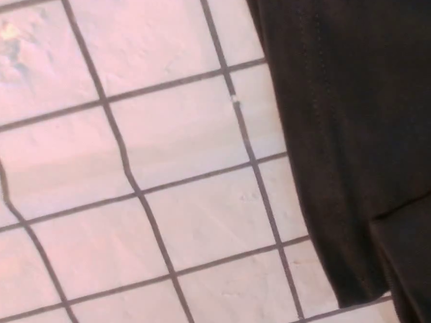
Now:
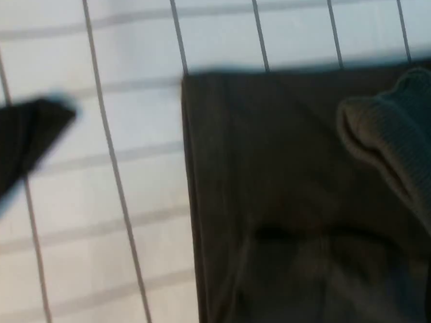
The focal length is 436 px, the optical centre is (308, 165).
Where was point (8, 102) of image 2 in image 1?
out of view
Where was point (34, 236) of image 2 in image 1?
out of view
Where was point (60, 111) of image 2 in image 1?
out of view
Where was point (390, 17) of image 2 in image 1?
out of view
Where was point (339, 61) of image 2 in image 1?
out of view
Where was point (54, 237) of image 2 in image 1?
out of view
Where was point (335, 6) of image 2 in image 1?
out of view
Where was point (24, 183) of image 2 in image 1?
out of view
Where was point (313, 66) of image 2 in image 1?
out of view
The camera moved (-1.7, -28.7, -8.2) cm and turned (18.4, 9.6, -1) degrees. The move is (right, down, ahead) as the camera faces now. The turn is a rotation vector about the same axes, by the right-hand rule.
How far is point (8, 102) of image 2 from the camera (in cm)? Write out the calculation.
Match in image 1: out of view, so can't triangulate
Estimated depth ≈ 22.4 cm
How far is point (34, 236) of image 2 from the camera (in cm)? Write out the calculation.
Match in image 1: out of view, so can't triangulate
Estimated depth ≈ 22.8 cm
